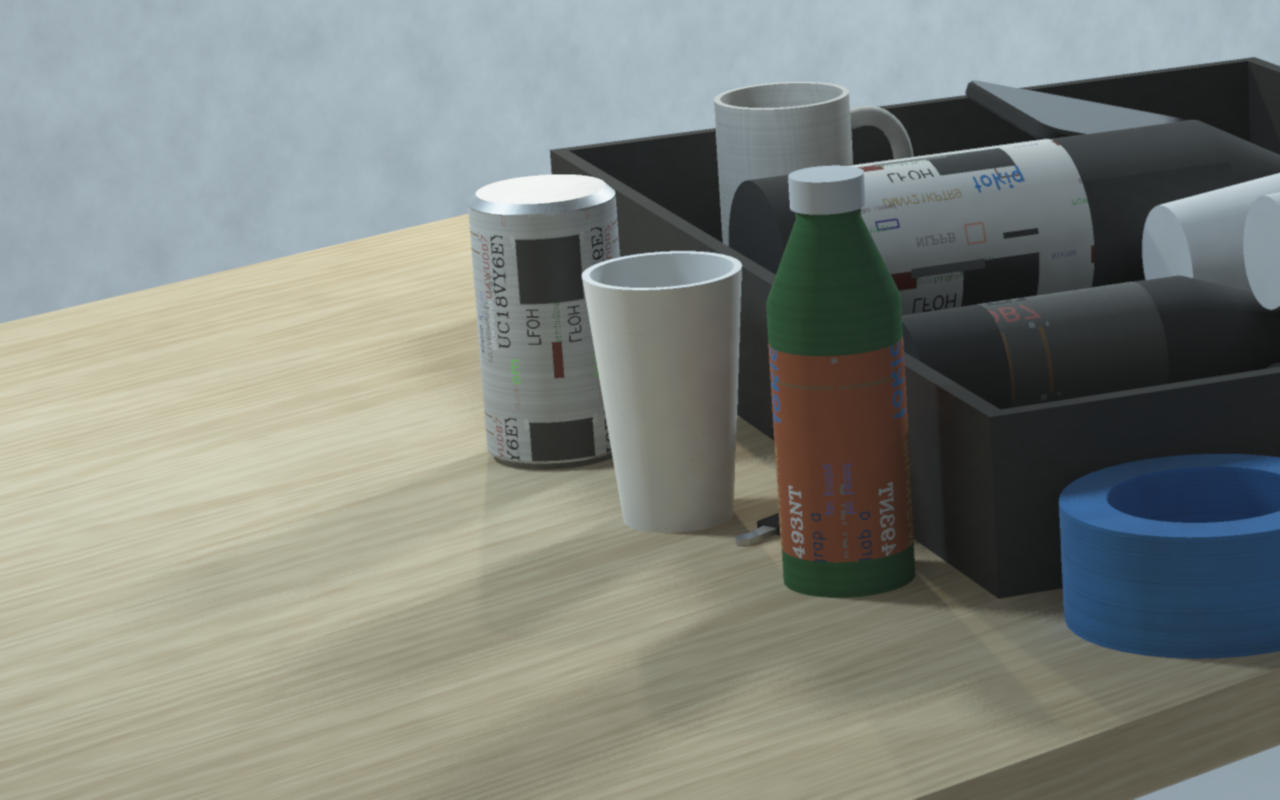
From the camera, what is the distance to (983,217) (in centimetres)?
212.3

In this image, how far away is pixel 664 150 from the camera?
2.32m

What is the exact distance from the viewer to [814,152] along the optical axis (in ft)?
7.37

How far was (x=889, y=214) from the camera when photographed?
211.2 cm

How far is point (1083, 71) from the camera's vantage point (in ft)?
16.21

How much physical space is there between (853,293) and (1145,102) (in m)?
0.68

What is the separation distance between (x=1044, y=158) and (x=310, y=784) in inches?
26.34

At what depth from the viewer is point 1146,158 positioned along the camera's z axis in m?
2.16

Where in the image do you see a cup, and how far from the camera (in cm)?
[669,383], 186.6 cm

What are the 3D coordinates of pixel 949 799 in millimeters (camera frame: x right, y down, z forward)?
(109, 140, 1567)

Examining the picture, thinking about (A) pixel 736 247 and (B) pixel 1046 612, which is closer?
(B) pixel 1046 612

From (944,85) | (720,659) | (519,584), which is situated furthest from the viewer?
(944,85)

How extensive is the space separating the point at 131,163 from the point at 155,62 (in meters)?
0.10

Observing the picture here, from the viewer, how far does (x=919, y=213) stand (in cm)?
211.6

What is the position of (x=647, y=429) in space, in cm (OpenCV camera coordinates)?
(0.3, 1.2, 187.5)

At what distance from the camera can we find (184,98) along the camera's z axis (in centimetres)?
434.4

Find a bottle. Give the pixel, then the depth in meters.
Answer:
[839, 398], 1.765 meters

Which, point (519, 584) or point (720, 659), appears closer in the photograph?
point (720, 659)

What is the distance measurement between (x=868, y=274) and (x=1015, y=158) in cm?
40.0
